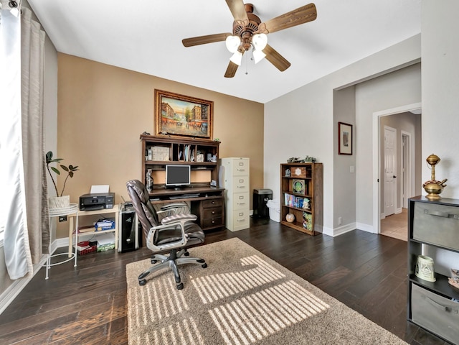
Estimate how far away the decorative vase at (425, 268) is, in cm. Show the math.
Edges: (425, 255), (425, 281)
True size: about 18.9 cm
Size in pixels = 281 - 255 = 26 px
Focal length: about 180 px
Distance from the camera = focal length * true size / size in pixels = 180 * 18.9 / 26 = 130.8 cm
